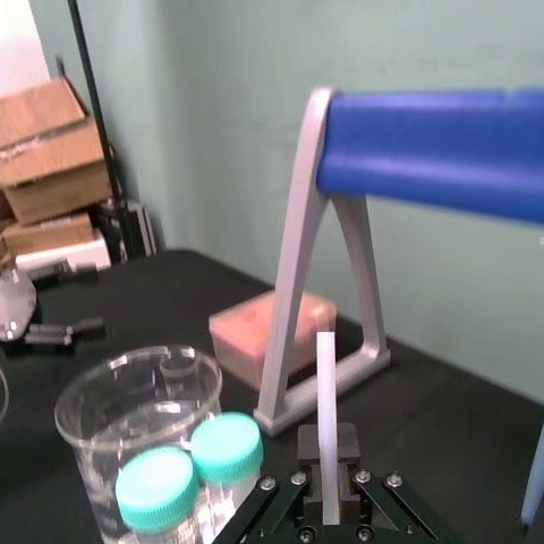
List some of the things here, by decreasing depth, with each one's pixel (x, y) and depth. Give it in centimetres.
- brown cardboard box: [18, 239], 161.2 cm
- pink pipette tip box: [240, 333], 44.6 cm
- clear plastic beaker: [134, 402], 30.0 cm
- vial with turquoise cap: [227, 451], 20.5 cm
- vial with turquoise cap: [156, 490], 18.8 cm

